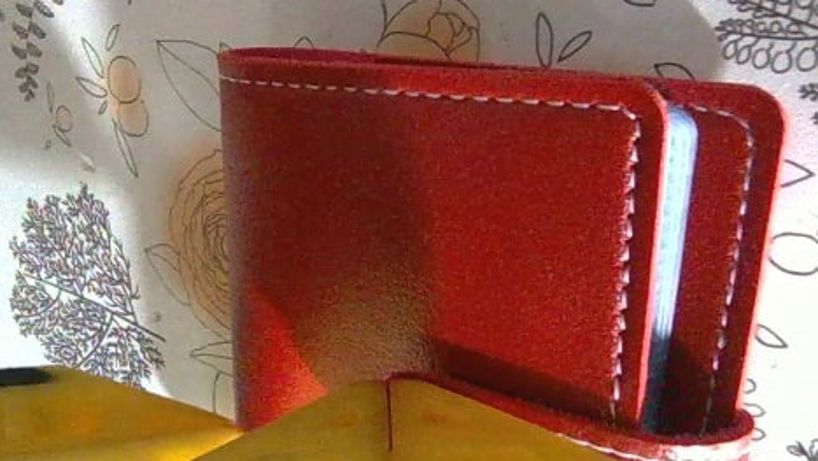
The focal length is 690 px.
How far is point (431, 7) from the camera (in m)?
0.10
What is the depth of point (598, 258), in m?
0.08
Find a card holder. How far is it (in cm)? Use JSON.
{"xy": [449, 221], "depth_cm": 8.7}
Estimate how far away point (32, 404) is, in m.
0.11
